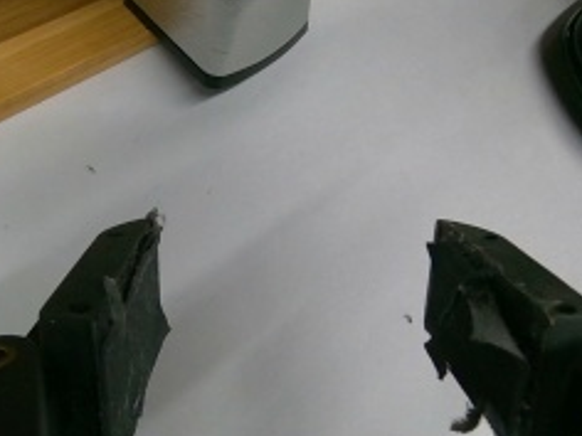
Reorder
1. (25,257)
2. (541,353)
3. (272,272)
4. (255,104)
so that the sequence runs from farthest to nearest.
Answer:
1. (255,104)
2. (272,272)
3. (25,257)
4. (541,353)

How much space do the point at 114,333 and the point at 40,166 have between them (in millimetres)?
119

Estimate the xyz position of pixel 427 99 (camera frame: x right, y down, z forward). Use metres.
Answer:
(0.055, -0.048, 0.225)

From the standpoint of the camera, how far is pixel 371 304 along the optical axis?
0.19 meters

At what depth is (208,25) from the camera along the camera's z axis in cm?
16.8

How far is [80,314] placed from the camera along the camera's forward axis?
6.9 centimetres

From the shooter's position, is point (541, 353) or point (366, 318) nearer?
point (541, 353)

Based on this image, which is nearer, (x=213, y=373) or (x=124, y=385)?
(x=124, y=385)

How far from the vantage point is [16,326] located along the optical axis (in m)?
0.15

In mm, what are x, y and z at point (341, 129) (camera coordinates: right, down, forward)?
(19, -34, 208)

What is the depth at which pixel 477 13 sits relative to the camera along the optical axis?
0.25 meters

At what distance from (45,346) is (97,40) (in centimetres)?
14.3

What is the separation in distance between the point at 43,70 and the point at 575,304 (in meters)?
0.17

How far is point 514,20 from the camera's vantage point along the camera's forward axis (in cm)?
25.5

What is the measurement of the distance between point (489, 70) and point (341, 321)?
5.28 inches

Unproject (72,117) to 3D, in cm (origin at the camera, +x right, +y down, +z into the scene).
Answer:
(-7.5, -3.5, 18.0)

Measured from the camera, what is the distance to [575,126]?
241 mm

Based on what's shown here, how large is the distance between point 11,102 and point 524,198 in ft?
0.63

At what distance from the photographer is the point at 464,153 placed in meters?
0.22

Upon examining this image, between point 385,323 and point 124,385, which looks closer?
point 124,385

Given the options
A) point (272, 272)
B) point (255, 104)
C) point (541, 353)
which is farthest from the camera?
point (255, 104)

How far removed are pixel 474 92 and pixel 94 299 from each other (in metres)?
0.20

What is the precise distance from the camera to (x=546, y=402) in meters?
0.07
